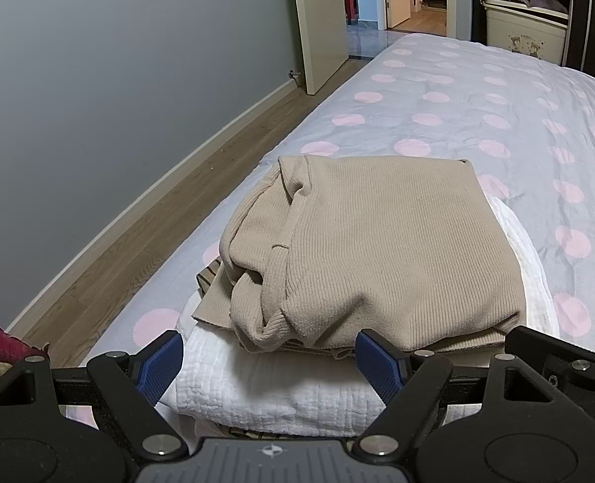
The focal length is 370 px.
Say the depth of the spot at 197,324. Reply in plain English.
Around 0.24 metres.
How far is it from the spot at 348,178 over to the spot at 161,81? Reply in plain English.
Somewhere around 1.30 metres.
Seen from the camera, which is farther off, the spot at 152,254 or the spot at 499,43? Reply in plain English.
The spot at 499,43 sits farther back.
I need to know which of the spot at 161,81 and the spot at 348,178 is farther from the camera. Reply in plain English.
The spot at 161,81, it's more distant.
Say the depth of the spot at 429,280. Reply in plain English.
Looks like 0.19 metres.
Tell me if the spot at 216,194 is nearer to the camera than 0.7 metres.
no
